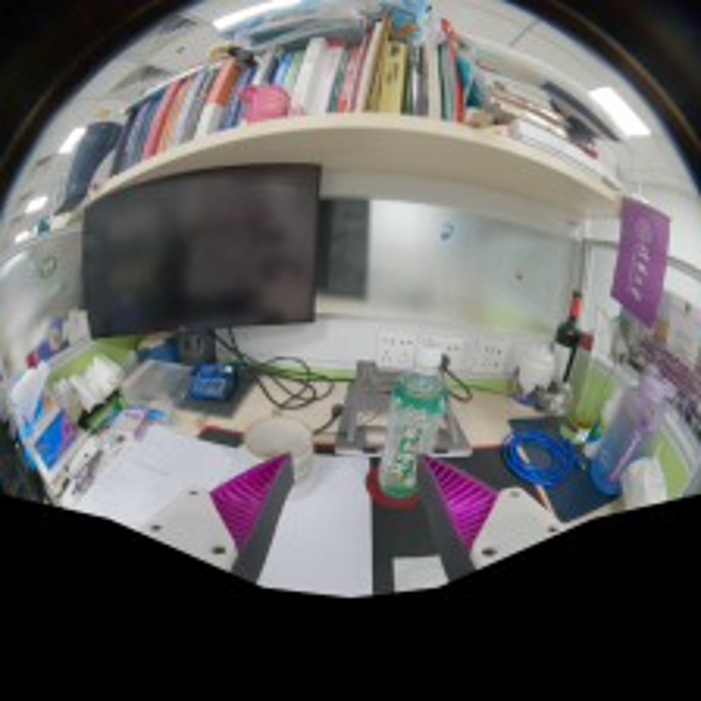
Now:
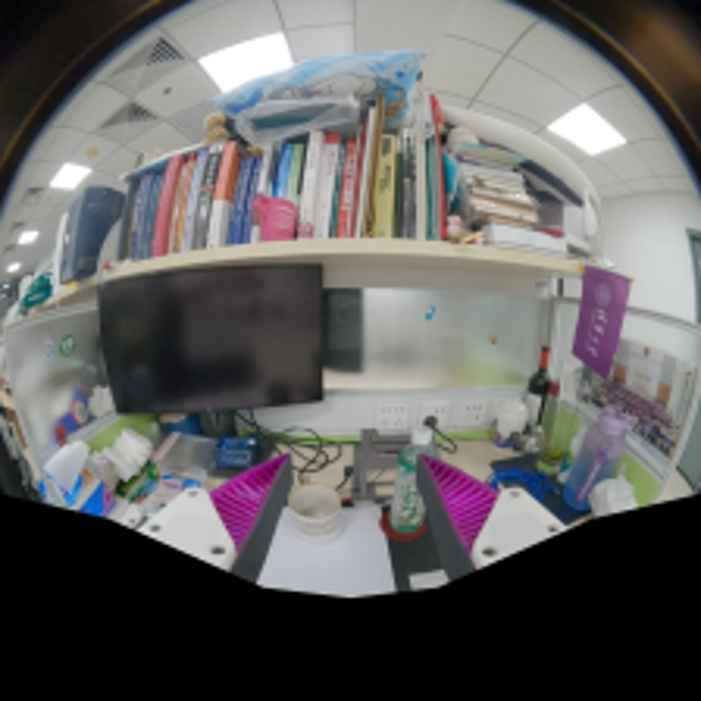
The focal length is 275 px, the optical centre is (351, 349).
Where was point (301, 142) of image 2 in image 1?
[301, 48]
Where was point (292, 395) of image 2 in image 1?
[279, 314]
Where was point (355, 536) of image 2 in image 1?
[330, 494]
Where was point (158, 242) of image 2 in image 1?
[146, 154]
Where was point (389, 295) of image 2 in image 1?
[400, 207]
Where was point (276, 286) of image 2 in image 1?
[266, 186]
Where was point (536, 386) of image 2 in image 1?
[565, 336]
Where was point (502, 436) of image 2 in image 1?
[524, 389]
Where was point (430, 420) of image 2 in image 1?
[441, 360]
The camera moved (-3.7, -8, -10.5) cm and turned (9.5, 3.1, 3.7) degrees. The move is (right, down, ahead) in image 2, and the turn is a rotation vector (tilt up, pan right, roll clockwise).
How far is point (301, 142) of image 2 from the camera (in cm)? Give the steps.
Same point in image 1: (301, 48)
Lens distortion: too large to triangulate
Estimated depth ≈ 41.9 cm
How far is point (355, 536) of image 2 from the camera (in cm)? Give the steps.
Same point in image 1: (330, 494)
Lens distortion: too large to triangulate
Estimated depth ≈ 39.9 cm
